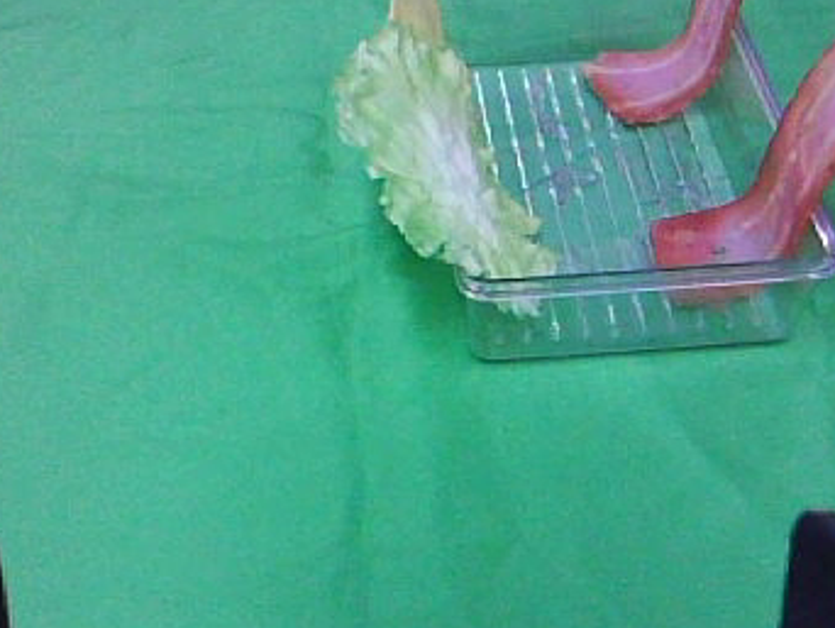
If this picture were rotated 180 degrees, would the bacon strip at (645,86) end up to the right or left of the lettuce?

left

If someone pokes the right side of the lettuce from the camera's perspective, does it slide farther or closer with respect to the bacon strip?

farther

